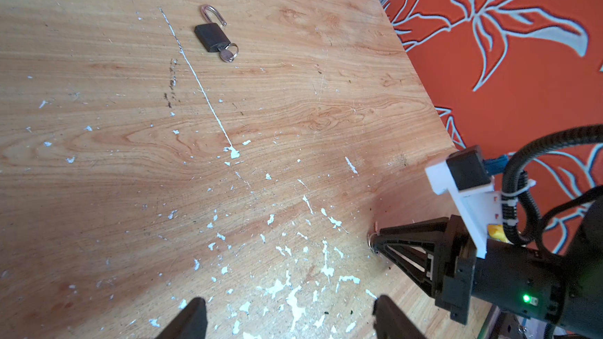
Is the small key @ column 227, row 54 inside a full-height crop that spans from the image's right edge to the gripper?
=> No
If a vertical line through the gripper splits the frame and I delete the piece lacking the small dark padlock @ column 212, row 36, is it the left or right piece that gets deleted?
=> Right
